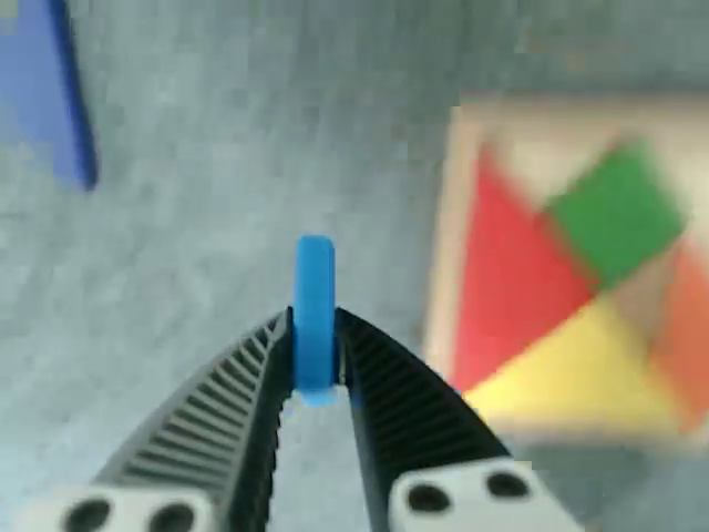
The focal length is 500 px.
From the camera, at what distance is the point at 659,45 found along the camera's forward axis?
0.161 metres

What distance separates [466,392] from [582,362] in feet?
0.149

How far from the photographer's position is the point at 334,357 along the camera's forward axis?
11.8 centimetres

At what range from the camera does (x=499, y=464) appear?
77 millimetres

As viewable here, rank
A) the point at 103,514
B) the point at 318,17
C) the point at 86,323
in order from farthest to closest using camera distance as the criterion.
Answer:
the point at 86,323, the point at 318,17, the point at 103,514

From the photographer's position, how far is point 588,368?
19.4 centimetres

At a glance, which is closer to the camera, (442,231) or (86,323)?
(442,231)

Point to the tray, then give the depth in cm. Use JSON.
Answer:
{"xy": [444, 222], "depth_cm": 18.2}

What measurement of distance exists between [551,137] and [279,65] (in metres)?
0.094

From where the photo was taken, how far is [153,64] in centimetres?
17.0

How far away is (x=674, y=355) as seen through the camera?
189 millimetres

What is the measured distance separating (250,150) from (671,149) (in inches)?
5.66

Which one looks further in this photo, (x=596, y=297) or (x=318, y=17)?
(x=596, y=297)

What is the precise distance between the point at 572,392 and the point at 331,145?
13.4cm

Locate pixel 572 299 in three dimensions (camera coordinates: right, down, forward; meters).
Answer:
(0.080, 0.012, 0.184)

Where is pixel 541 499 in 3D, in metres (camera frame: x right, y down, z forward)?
(0.027, 0.033, 0.072)

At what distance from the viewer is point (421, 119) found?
0.172m

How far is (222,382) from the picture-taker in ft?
0.325
